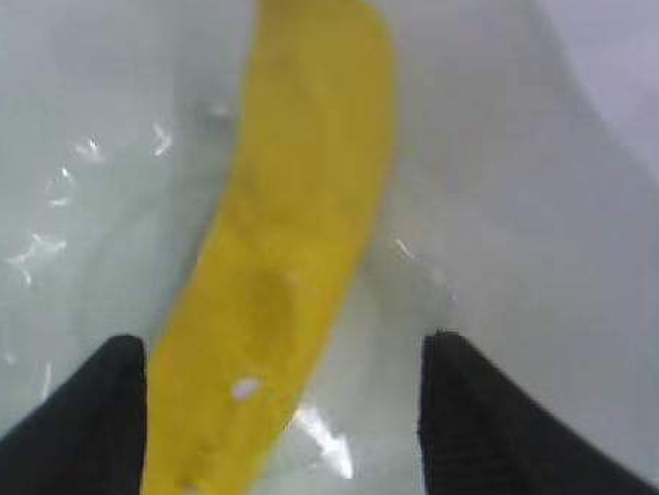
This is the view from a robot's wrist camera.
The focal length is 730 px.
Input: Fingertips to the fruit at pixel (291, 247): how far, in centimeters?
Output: It measures 5.8cm.
